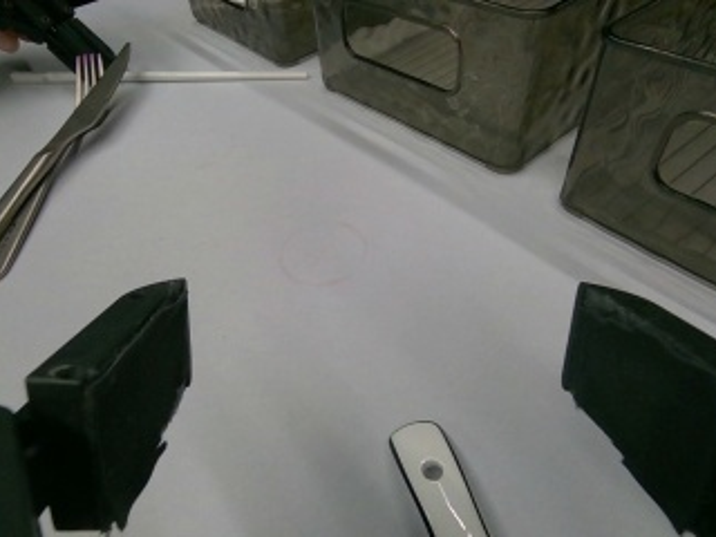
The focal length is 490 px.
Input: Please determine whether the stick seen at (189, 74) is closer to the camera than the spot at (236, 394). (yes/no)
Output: No
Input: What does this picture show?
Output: It shows a gripper's dark jaws over a pale table with crossed cutlery, a thin white stick, a white handle-like object and smoky see-through bins.
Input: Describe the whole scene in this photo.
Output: A pale tabletop is seen from between two dark gripper jaws, with the white end of a utensil-like object that has a hole in it at the bottom. A knife and a fork lie crossed at the left near a thin white stick. Translucent dark containers with cut-out openings stand along the top and right.
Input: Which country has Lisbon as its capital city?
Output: Portugal
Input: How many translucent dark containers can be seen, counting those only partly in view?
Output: Three
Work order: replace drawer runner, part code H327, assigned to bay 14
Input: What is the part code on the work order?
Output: H327
